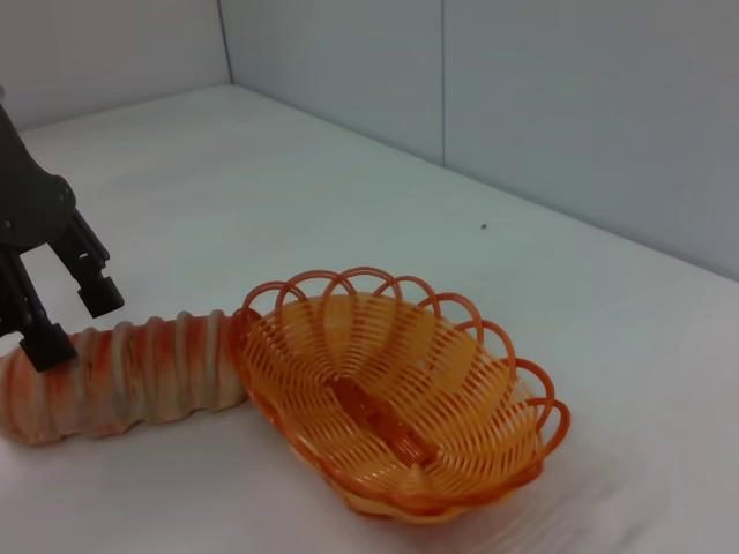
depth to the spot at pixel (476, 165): 63.6 centimetres.
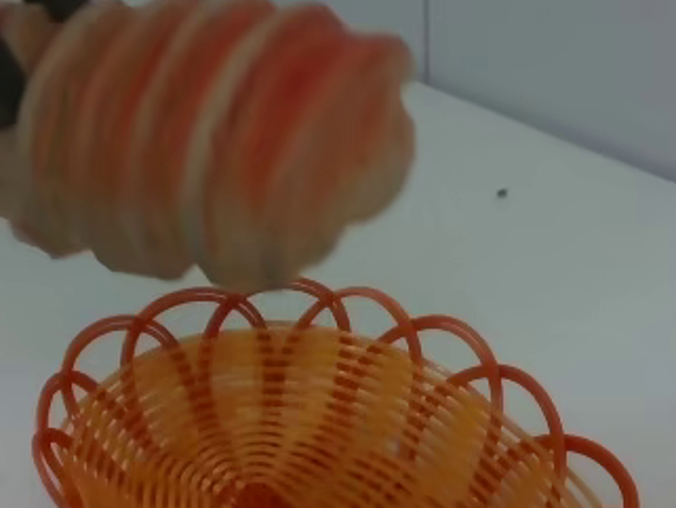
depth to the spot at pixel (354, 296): 48.4 centimetres.
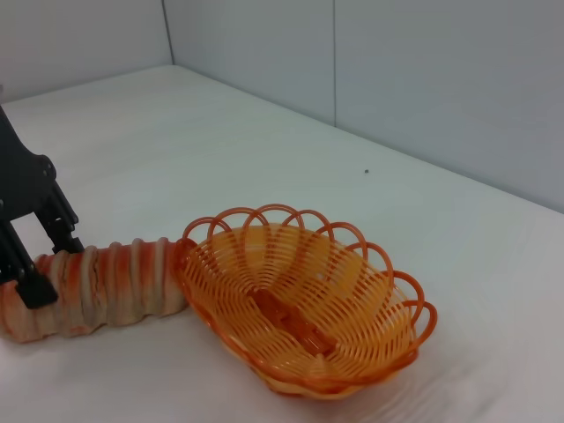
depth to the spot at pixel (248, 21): 73.6 centimetres.
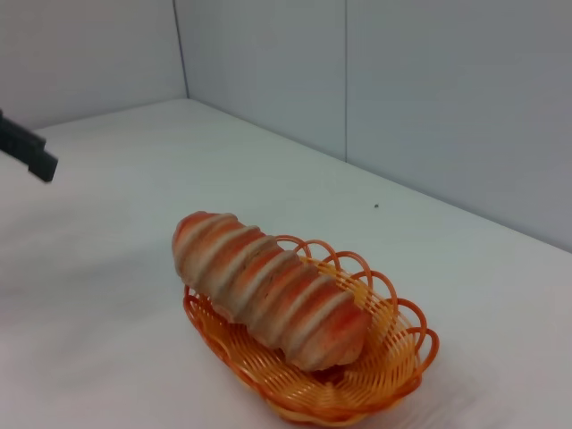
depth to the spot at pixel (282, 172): 66.4 centimetres.
